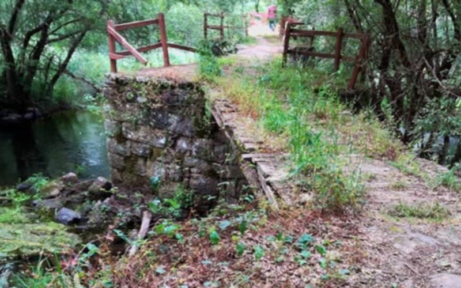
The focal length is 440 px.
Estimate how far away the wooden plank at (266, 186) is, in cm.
372.6
